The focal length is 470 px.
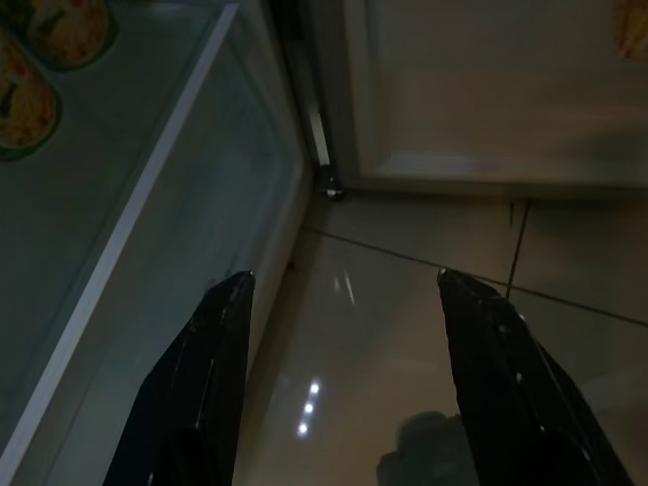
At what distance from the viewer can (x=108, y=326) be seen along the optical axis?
30.2cm

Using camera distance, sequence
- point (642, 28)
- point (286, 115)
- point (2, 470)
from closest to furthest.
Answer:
point (2, 470), point (642, 28), point (286, 115)

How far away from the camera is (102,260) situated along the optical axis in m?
0.29

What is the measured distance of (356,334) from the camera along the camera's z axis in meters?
0.57

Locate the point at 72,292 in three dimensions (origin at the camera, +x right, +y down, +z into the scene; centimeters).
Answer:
(-15.8, 3.1, 29.3)

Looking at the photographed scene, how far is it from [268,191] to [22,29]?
0.29 m

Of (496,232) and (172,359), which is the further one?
(496,232)

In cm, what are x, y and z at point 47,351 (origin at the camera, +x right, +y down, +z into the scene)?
(-16.7, 6.5, 28.1)

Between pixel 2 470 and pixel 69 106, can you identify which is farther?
pixel 69 106

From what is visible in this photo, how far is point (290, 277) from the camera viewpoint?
0.61 metres

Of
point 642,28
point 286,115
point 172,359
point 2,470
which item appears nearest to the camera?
point 172,359

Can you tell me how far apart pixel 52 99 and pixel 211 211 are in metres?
0.16

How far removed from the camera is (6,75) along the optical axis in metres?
0.28

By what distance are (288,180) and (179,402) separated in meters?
0.51

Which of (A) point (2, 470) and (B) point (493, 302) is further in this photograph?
(A) point (2, 470)

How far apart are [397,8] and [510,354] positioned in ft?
1.22

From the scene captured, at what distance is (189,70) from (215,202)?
0.12m

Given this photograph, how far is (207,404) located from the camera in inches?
2.84

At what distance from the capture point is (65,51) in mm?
334

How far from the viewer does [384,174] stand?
1.876 feet

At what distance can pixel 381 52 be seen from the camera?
0.42 meters

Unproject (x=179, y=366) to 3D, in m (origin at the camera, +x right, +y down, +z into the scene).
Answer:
(-0.024, 0.020, 0.077)

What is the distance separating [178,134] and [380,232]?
1.150 ft
